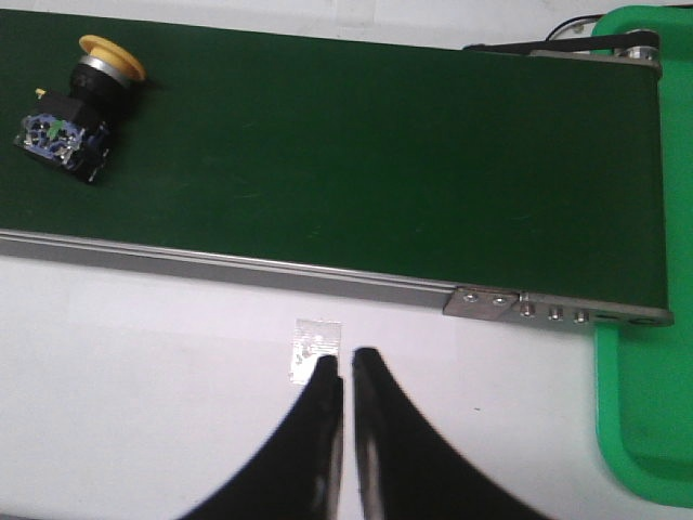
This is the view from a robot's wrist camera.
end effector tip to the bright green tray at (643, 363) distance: 0.29 metres
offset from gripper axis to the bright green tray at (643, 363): right: 0.18 metres and down: 0.11 metres
